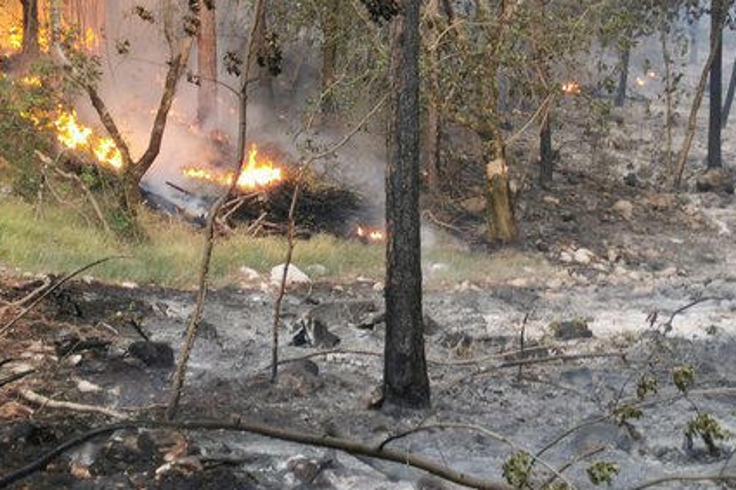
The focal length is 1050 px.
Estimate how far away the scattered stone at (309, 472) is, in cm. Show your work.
Edges: (285, 465), (332, 465)
Physical size ≈ 32.2 cm
Apparent size = 332 - 285 = 47 px
Depth = focal length × physical size / apparent size = 1050 × 32.2 / 47 = 719.4 cm
